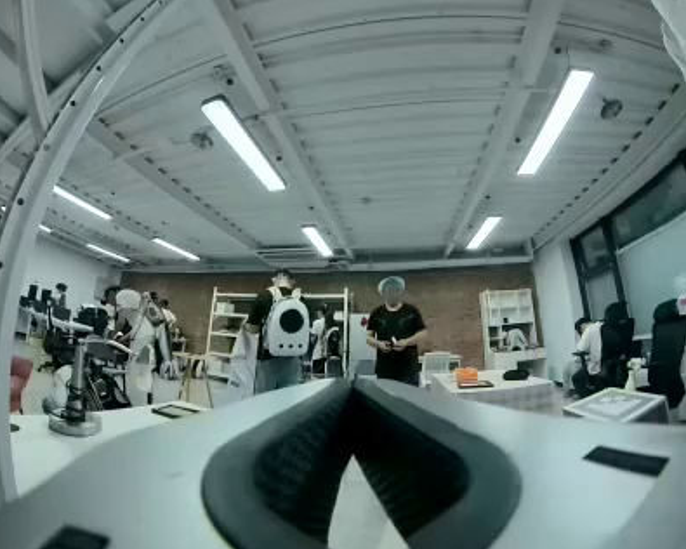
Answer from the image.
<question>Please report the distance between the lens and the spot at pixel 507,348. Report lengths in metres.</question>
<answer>4.19 metres.</answer>
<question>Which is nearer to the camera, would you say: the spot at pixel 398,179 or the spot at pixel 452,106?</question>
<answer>The spot at pixel 452,106.</answer>
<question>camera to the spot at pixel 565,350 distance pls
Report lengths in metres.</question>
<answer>3.70 metres.</answer>
